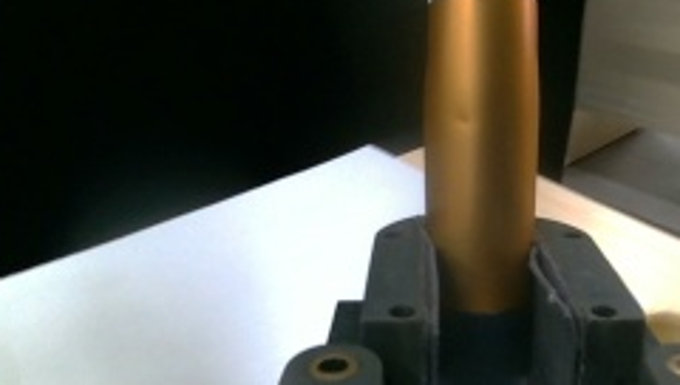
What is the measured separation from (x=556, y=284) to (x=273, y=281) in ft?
1.25

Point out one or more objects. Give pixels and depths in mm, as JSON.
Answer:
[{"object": "upright white-bristled makeup brush", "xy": [477, 176], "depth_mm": 76}]

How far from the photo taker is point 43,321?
1.479 ft

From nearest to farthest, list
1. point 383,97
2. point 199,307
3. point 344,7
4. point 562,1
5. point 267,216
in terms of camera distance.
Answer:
point 199,307 < point 267,216 < point 344,7 < point 383,97 < point 562,1

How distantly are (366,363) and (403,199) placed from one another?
457 mm

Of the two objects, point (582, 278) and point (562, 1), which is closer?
point (582, 278)

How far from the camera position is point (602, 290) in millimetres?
74

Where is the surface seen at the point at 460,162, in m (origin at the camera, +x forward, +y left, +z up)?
(0.077, -0.015, 0.004)

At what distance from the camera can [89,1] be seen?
0.78 m

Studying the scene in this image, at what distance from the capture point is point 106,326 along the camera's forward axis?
1.424 ft

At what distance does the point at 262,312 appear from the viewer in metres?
0.42

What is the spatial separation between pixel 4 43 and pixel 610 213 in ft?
2.23

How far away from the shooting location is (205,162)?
2.980 feet

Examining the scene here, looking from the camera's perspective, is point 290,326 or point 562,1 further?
point 562,1

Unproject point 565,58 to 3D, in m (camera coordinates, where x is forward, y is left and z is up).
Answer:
(1.234, -0.464, 0.278)

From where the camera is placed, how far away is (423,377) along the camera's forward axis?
2.72 inches

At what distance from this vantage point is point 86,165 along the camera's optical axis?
83.1cm

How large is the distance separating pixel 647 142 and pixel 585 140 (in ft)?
0.82
